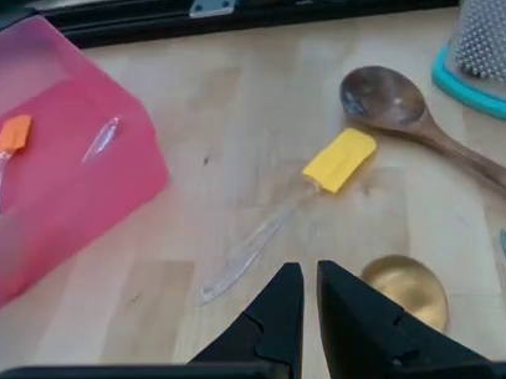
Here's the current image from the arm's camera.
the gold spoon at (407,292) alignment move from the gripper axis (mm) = right 61; down 56
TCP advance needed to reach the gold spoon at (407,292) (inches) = 3.2
